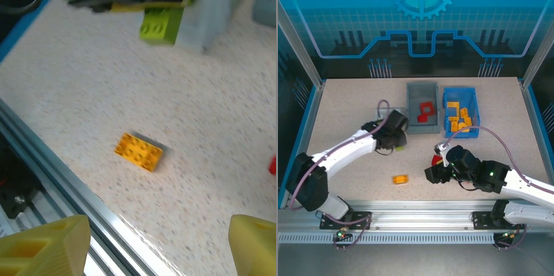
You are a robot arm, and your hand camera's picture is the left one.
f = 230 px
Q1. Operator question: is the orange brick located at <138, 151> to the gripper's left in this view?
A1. Yep.

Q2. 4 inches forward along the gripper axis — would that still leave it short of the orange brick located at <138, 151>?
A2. Yep.

